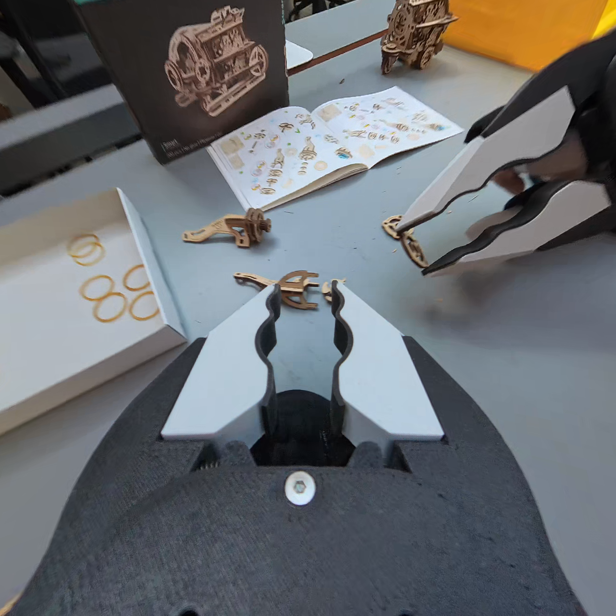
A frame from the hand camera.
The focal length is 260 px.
What's the distance to the point at (61, 315) from the camera position?
(a) 325 mm (b) 224 mm
Answer: (b) 224 mm
The point at (601, 224) is how far from the point at (478, 288)?
(a) 85 mm (b) 151 mm
Answer: (a) 85 mm
Tell me which of the point at (17, 254) and the point at (512, 324) is more distant from the lens.
(a) the point at (17, 254) (b) the point at (512, 324)
Answer: (a) the point at (17, 254)
Which object, the point at (601, 224) or the point at (519, 300), has more distance to the camera?
(a) the point at (601, 224) (b) the point at (519, 300)
Answer: (b) the point at (519, 300)
How far is the point at (17, 254) from the point at (519, 300)?
(a) 463 mm (b) 283 mm
Answer: (a) 463 mm
Estimate how far from the lens the point at (194, 43) is.
(a) 118 mm (b) 256 mm
Answer: (b) 256 mm
Find the real distance, not the image one, between the point at (512, 324) and the point at (61, 315).
(a) 225 mm (b) 380 mm
Answer: (b) 380 mm
Depth estimate for the point at (478, 288), please.
(a) 343 mm (b) 226 mm
Answer: (b) 226 mm
